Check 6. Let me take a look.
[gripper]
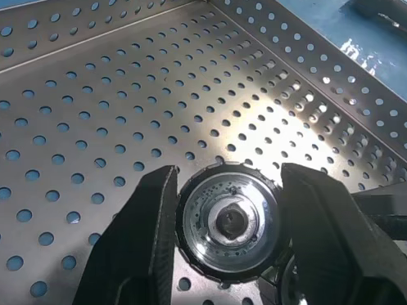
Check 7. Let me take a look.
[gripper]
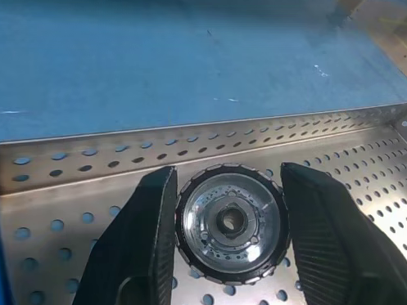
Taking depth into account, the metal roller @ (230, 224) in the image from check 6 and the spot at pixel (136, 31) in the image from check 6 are 18.7 cm apart.
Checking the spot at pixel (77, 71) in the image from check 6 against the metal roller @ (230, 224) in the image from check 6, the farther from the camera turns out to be the spot at pixel (77, 71) in the image from check 6.
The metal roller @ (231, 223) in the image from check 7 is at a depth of 9.9 cm.
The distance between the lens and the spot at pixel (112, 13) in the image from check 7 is 25.6 cm.
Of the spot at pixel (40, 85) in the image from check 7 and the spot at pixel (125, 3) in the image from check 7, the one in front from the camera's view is the spot at pixel (40, 85) in the image from check 7.
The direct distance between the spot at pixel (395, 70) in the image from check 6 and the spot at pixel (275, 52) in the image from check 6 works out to 19.0 cm.
